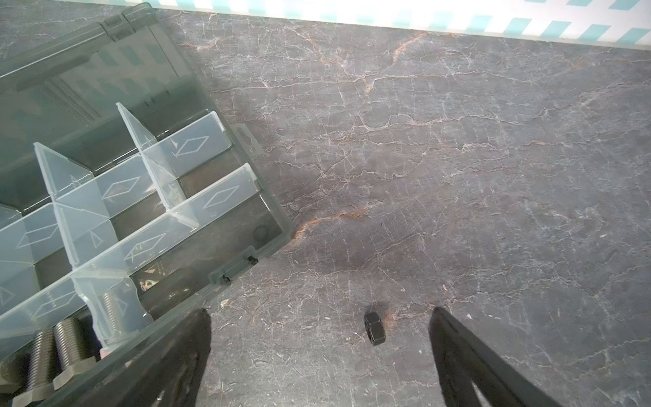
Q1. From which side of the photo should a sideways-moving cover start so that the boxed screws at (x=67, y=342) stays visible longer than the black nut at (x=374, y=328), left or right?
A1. Right.

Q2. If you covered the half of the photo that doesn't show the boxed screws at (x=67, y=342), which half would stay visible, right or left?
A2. Left.

